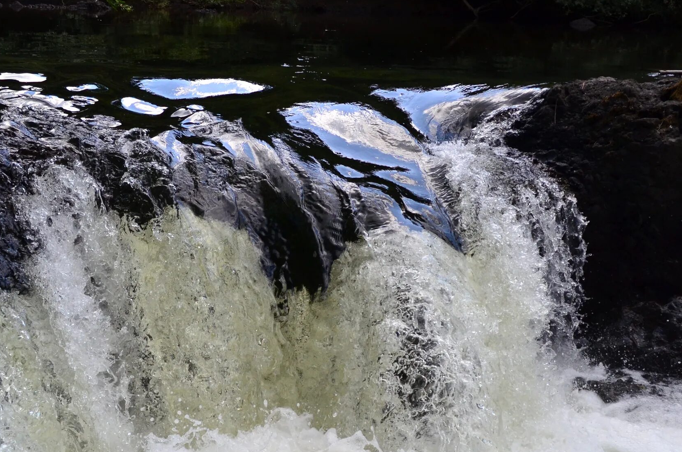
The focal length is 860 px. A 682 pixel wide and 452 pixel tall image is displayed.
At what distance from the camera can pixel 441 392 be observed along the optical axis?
440 cm

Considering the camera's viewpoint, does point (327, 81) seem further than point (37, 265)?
Yes

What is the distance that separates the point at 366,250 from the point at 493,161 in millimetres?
1298

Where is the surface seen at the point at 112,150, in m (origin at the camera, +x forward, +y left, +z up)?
(4.82, 1.26, 0.41)

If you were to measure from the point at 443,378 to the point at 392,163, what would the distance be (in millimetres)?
1634

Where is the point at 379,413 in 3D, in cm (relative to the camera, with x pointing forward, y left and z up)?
(439, -20, -96)

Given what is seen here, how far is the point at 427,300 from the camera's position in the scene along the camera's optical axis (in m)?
4.58

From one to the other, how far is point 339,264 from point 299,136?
1172 millimetres

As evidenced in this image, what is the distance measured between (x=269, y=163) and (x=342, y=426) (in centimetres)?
163

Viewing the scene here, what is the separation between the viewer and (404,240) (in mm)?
4798

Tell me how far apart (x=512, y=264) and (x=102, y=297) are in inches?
92.1

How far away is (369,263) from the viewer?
4701mm

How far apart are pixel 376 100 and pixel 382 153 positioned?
3.80 ft

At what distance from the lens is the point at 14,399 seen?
358 cm

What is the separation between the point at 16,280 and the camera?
13.3 feet

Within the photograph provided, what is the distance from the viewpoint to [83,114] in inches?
212

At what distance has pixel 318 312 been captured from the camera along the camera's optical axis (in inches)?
185

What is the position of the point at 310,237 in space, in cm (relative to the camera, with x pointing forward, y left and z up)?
(482, 17, -7)

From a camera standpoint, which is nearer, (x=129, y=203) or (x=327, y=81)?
(x=129, y=203)

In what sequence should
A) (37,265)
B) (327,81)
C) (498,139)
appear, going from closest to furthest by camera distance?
(37,265), (498,139), (327,81)

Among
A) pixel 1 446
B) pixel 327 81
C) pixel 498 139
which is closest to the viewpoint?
pixel 1 446

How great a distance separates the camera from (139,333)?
4.29 metres

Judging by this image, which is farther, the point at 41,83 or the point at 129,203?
the point at 41,83
